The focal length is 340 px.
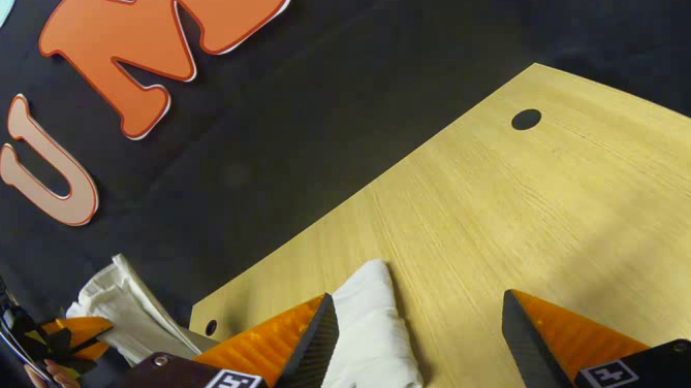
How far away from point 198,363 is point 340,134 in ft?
1.67

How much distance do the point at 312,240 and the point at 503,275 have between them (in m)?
0.39

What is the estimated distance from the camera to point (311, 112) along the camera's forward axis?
52.1 centimetres

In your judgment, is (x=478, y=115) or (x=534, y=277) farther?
(x=478, y=115)

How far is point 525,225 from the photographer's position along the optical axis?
0.35 metres

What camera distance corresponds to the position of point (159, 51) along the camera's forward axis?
0.38 metres

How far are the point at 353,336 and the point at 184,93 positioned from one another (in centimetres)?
45.7

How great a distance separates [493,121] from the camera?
1.724 feet

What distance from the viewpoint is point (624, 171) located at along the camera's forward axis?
0.29 m

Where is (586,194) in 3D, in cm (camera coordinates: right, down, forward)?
(27.9, 0.9, 31.4)

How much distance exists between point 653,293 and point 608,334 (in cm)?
21.9

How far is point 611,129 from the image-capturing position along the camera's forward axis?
0.33m

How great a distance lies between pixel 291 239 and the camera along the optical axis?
2.311 feet

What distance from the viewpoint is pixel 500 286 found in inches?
12.91

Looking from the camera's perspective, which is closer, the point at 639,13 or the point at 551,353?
the point at 551,353

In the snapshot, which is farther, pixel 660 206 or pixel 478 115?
pixel 478 115

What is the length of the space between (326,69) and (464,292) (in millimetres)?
404

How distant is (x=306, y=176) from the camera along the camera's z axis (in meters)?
0.61

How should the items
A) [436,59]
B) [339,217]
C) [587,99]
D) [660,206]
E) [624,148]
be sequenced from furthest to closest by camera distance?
[339,217]
[436,59]
[587,99]
[624,148]
[660,206]

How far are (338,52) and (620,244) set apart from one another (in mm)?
474

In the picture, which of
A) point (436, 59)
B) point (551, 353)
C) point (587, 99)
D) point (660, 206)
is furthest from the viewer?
point (436, 59)

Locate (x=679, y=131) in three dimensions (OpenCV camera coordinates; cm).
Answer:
(40.7, -7.4, 24.4)

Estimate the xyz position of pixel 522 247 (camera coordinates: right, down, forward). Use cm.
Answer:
(20.0, 7.6, 34.0)
